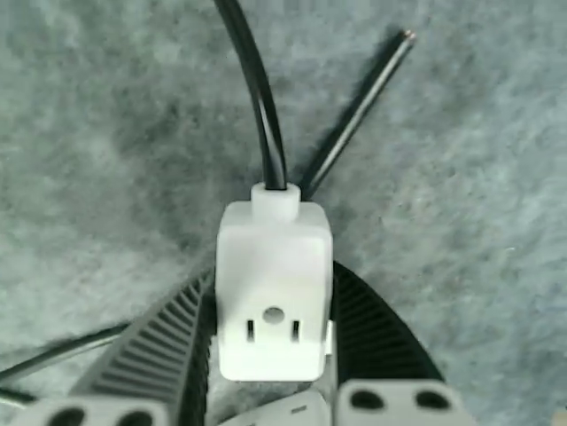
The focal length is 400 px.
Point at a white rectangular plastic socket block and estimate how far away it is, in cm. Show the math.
Location: (275, 243)
Edge pixels: (215, 282), (331, 282)
Span in pixels = 331 - 215 = 116 px
Physical span: about 3.1 cm
Depth = focal length * physical span / span in pixels = 400 * 3.1 / 116 = 10.7 cm
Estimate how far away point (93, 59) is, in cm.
9.6
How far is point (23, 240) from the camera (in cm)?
11.5
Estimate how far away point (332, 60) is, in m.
0.103
